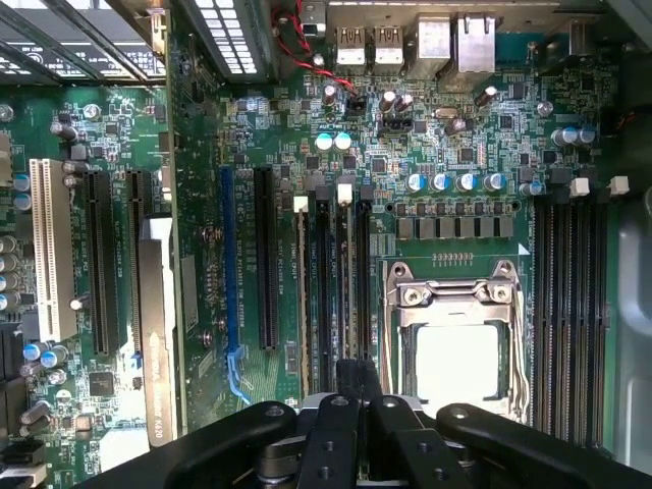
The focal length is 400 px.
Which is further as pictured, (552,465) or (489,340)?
(489,340)

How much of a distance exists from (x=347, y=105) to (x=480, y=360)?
0.471ft

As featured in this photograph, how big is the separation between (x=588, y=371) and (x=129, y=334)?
24.2 centimetres

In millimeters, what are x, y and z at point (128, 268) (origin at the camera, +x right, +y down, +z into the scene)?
(-99, 10, 201)

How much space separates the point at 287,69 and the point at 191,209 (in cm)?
9.4

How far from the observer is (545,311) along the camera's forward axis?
0.692ft

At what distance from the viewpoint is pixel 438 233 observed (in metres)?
0.20

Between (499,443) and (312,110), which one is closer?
(499,443)

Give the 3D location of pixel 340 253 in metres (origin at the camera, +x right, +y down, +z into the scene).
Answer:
(0.008, 0.002, 0.202)

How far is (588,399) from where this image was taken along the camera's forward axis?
8.43 inches

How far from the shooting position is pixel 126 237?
7.87 inches

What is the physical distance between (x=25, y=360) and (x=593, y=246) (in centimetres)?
29.7

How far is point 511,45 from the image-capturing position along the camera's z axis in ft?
0.64

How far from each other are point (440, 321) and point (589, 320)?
0.273 feet

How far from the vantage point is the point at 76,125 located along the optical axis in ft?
0.64

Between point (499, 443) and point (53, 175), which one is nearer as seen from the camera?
point (499, 443)

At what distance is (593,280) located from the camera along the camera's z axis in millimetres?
211

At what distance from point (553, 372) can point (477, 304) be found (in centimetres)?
5.8

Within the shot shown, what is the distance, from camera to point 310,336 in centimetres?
20.5

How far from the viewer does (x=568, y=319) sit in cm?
21.2

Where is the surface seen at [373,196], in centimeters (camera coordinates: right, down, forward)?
(2.2, -2.5, 18.7)
